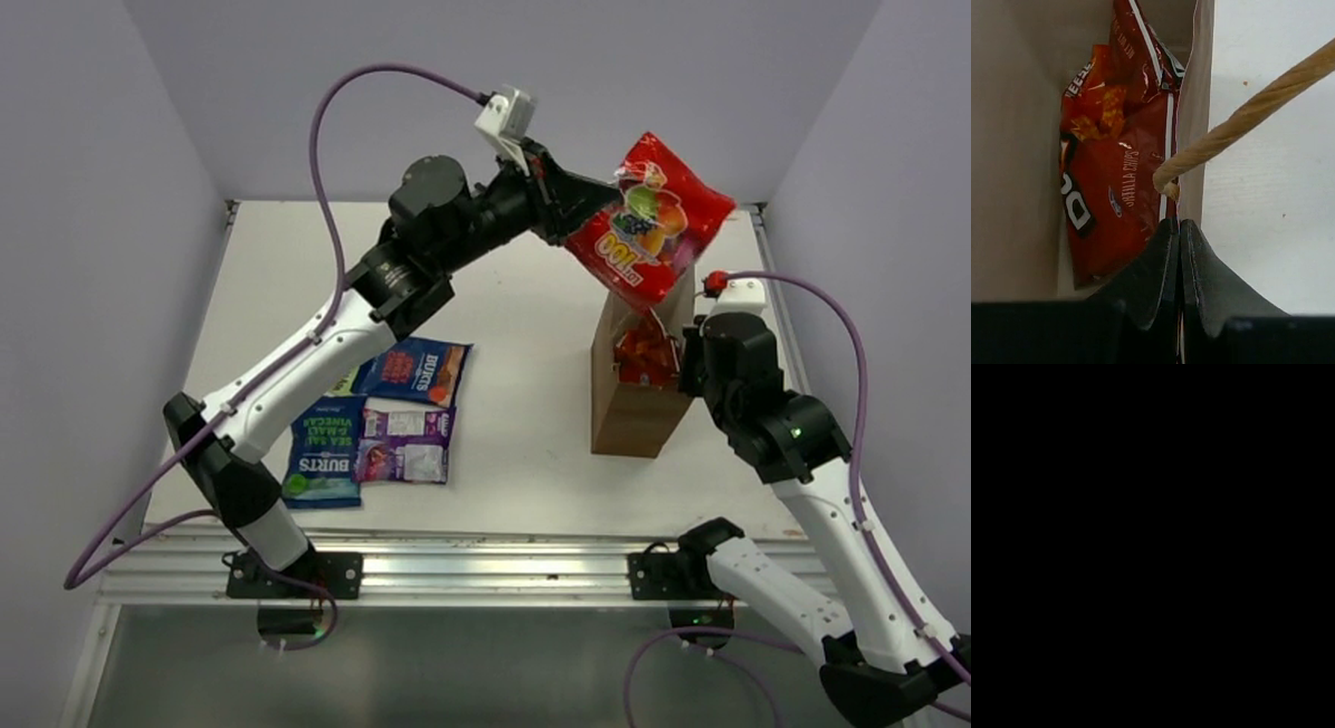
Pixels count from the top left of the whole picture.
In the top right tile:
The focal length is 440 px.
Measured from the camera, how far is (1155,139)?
0.726 ft

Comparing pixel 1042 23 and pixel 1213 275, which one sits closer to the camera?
pixel 1213 275

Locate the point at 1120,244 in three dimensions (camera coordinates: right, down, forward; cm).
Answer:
(-1.8, 3.6, 25.2)

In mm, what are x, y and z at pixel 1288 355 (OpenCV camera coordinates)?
(10, 12, 31)

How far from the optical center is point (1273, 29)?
0.414 meters

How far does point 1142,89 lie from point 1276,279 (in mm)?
232

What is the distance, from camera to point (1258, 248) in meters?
0.386

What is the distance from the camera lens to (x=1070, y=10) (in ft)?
0.914

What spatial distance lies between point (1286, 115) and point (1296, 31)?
0.085m

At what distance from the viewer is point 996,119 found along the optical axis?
263 millimetres

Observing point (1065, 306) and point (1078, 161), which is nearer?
point (1065, 306)

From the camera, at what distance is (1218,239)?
0.388m

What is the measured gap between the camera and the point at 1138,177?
23.5cm

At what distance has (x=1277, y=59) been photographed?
0.410m

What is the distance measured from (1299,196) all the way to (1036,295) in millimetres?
238

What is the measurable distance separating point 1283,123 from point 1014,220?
252 mm
